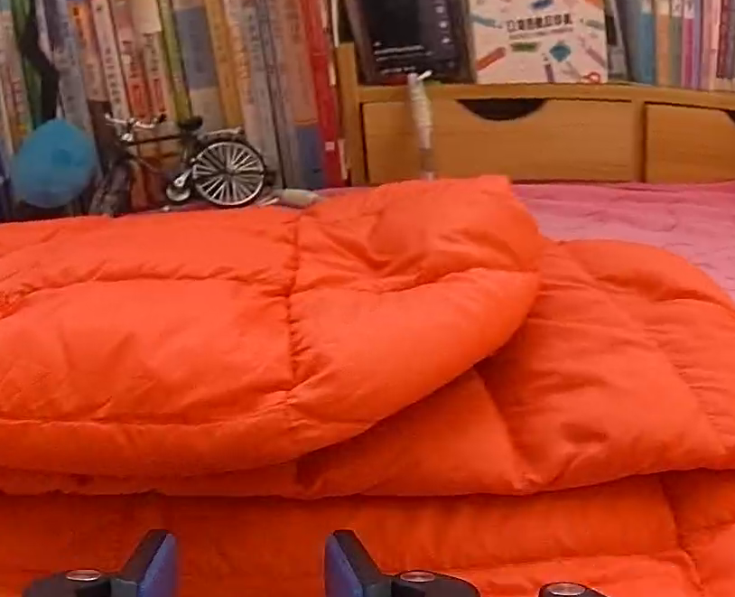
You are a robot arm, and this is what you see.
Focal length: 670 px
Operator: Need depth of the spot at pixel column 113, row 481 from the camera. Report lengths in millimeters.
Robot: Maybe 173 mm.
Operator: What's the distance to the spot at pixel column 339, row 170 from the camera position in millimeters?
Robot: Roughly 563 mm from the viewpoint.
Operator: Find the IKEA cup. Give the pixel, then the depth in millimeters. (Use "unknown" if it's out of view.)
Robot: unknown
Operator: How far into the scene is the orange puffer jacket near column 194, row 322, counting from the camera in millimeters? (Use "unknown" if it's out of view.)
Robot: About 185 mm.
